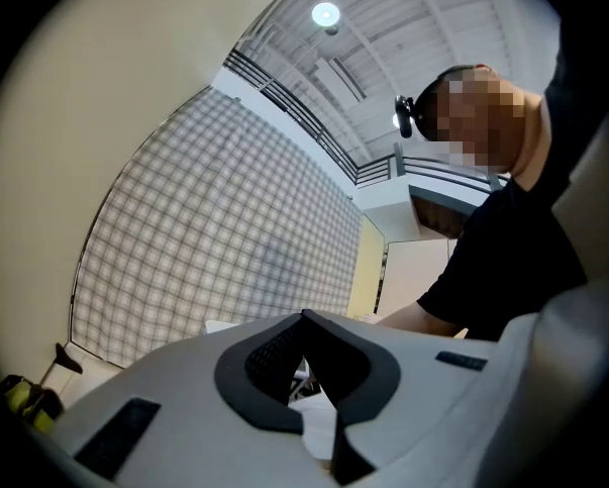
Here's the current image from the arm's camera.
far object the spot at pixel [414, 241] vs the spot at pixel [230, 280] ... the spot at pixel [414, 241]
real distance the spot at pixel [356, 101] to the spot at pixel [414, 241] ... 4531 mm
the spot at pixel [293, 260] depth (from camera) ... 1050 mm
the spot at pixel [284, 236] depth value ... 1009 mm
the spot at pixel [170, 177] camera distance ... 582 mm
